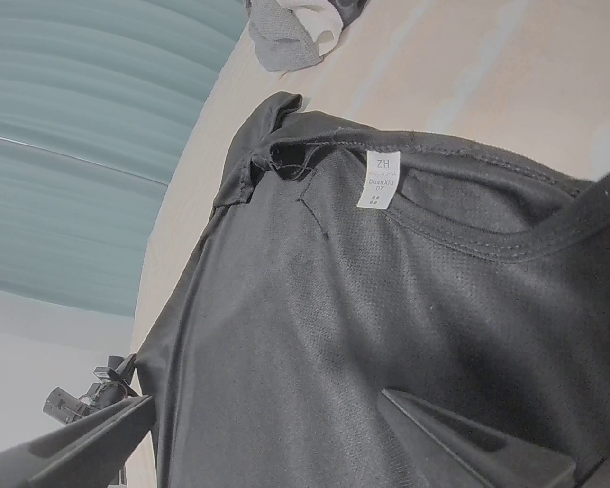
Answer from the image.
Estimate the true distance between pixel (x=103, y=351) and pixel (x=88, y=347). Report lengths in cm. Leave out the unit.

14.6

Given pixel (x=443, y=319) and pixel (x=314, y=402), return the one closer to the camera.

pixel (x=443, y=319)

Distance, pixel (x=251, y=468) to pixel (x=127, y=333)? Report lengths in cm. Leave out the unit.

267.4

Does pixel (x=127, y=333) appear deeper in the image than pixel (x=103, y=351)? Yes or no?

Yes.

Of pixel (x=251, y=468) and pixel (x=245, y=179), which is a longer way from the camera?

pixel (x=245, y=179)

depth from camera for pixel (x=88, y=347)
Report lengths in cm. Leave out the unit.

161.4

